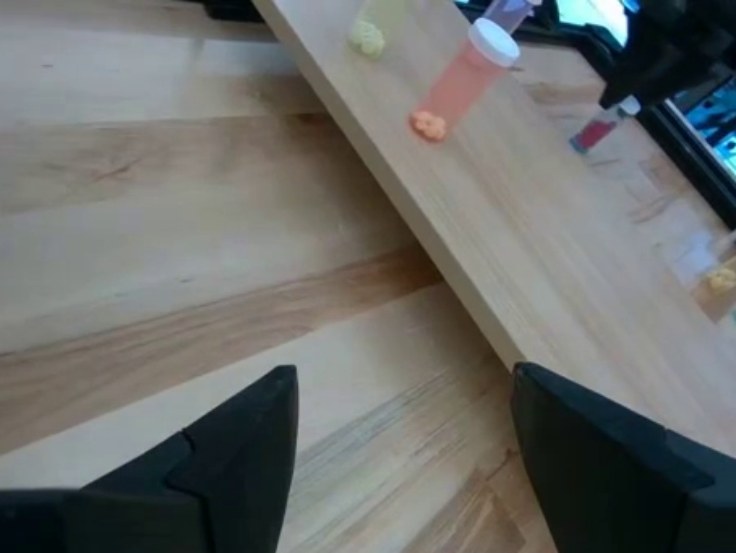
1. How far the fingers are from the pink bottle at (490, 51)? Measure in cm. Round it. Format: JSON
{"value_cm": 20}
